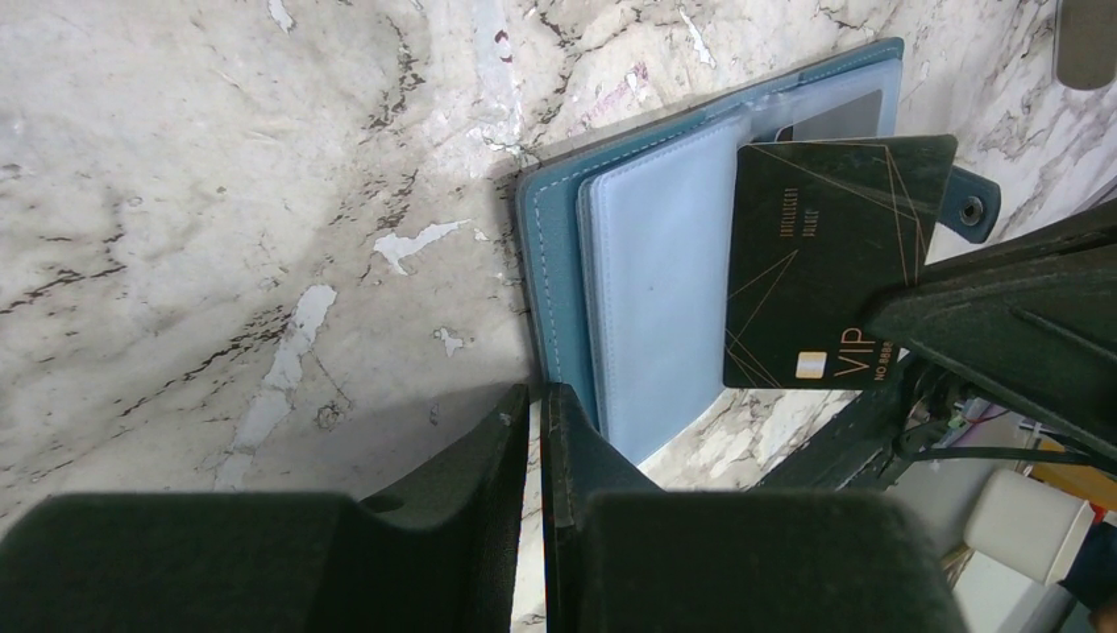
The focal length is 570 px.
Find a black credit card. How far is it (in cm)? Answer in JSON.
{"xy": [822, 264], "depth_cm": 16.6}
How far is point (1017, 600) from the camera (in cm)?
205.1
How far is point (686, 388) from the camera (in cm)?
17.9
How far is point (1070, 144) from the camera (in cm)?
36.1
